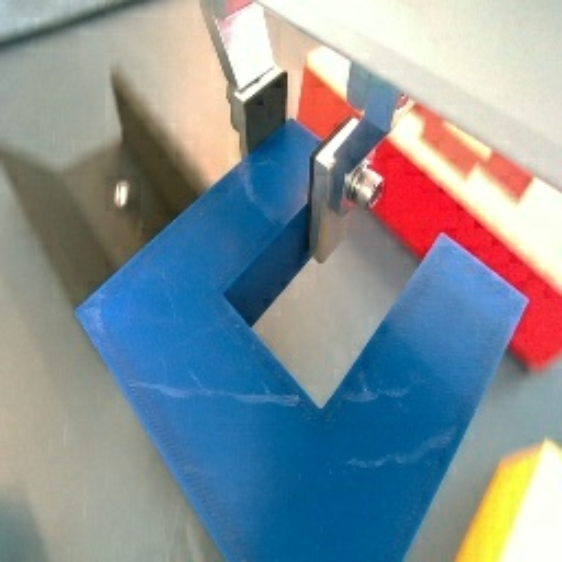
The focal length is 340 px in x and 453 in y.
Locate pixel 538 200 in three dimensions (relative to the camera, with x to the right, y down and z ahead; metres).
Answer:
(0.176, -0.040, 0.226)

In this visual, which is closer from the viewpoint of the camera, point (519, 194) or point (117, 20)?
point (519, 194)

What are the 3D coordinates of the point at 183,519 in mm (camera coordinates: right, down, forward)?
(-46, 90, 170)

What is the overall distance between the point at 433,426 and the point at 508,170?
8.17 inches

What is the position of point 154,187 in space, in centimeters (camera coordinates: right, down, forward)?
(-8.8, -5.1, 25.0)

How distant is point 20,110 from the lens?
10.93 inches

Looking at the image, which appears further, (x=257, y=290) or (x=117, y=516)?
(x=117, y=516)

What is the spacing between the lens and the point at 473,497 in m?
0.192

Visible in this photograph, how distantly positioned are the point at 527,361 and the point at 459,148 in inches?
4.66

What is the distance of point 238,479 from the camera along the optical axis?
87 millimetres

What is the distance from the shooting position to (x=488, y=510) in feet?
0.590

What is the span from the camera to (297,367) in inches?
8.36

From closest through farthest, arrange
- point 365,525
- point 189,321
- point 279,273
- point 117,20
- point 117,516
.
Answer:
point 365,525
point 189,321
point 279,273
point 117,516
point 117,20

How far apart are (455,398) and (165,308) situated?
0.088m

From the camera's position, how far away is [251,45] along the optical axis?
12.3 cm

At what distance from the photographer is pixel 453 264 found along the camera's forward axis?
4.47 inches

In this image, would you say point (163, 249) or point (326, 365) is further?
point (326, 365)

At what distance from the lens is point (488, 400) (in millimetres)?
219

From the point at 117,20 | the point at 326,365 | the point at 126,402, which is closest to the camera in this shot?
the point at 126,402

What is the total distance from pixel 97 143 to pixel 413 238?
0.254 meters

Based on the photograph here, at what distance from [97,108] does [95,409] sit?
20.1cm

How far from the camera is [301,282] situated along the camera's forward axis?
0.789 feet

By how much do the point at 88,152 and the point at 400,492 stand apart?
0.280 metres
